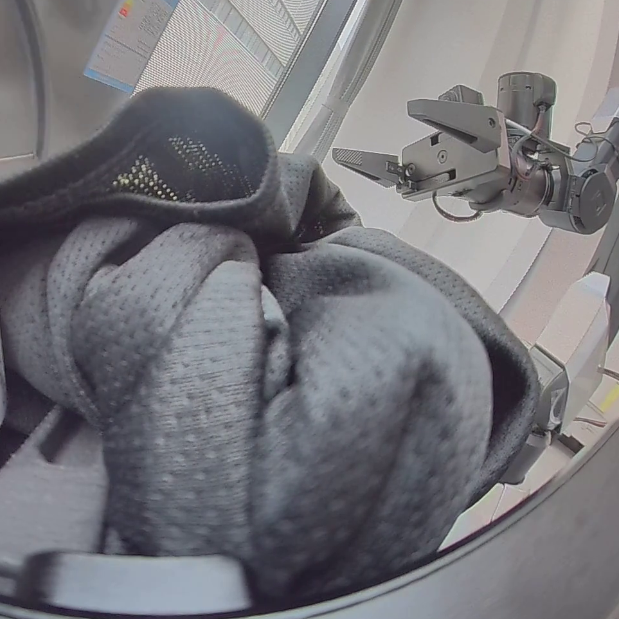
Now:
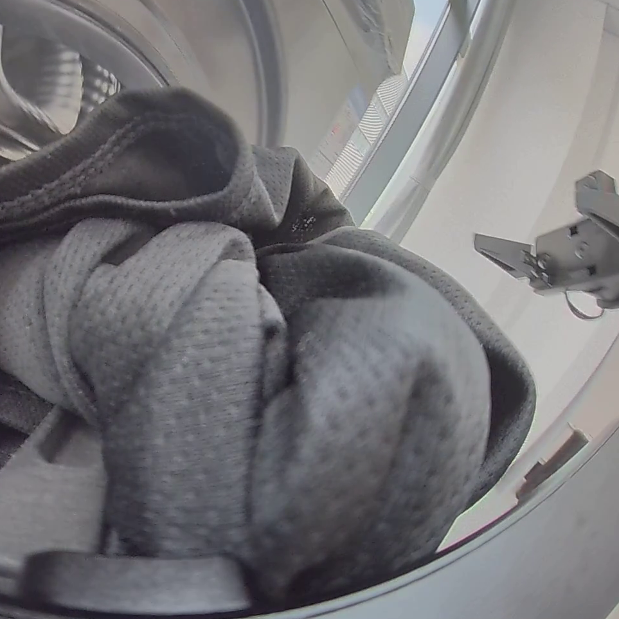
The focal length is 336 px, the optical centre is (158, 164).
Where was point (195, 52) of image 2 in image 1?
out of view
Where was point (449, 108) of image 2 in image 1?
[358, 35]
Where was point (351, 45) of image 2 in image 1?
out of view
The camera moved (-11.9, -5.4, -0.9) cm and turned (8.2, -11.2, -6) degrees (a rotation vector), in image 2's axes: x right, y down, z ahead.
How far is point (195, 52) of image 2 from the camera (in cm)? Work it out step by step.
In image 1: out of view, so can't triangulate
Depth ≈ 18.0 cm
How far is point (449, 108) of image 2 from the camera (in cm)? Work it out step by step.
In image 1: (358, 35)
Lens distortion: too large to triangulate
Depth ≈ 151.5 cm
